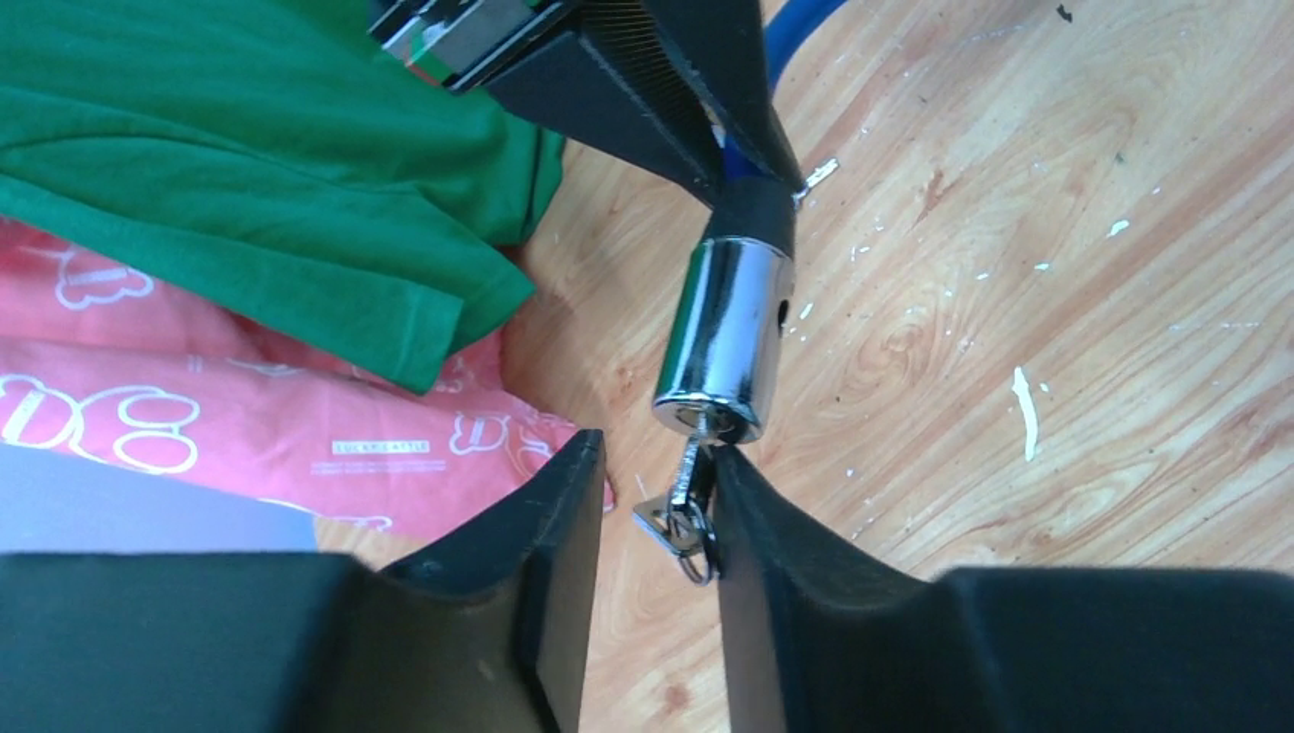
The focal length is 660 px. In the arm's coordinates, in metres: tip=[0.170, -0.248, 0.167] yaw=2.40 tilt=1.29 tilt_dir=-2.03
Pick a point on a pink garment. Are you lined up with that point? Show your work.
Pink garment: pixel (150, 385)
Spot straight below the gripper: (926, 511)
Gap right in the image: about -0.222 m
Gap up in the image: about 0.042 m
Image right, in the arm's axes = (cos(yaw), sin(yaw)) = (cos(2.40), sin(2.40)) = (-0.737, 0.675)
Image up, in the arm's axes = (-sin(yaw), cos(yaw)) = (-0.675, -0.737)
Move = gap right * image right + gap up * image up = -0.222 * (-0.737, 0.675) + 0.042 * (-0.675, -0.737) = (0.135, -0.181) m
New position = tip + move = (0.170, -0.248) + (0.135, -0.181) = (0.305, -0.429) m
Length of the move = sqrt(0.135^2 + (-0.181)^2) = 0.226 m
Lined up (within 0.02 m)? 0.226 >= 0.02, so no
